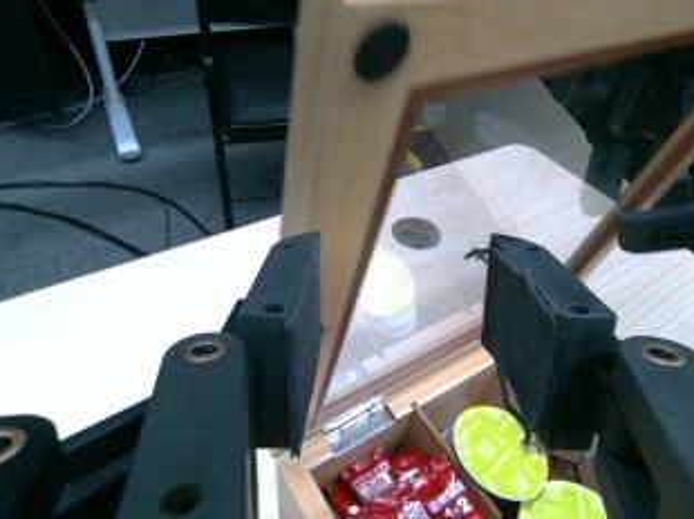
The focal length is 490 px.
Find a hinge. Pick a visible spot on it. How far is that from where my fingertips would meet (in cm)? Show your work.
Where the fingertips would meet: pixel (406, 283), depth ≈ 11.4 cm
Hinge: pixel (366, 421), depth ≈ 26.3 cm
Ahead = object depth - fingertip depth = 26.3 - 11.4 = 14.9 cm
Right of the fingertips ≈ -0.9 cm
Down from the fingertips ≈ 8.5 cm
Straight-line distance = √(ahead² + right² + down²) = √(14.9² + (-0.9)² + 8.5²) = 17.2 cm
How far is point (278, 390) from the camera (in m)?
0.076
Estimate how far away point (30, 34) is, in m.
1.378
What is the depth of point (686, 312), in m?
0.445
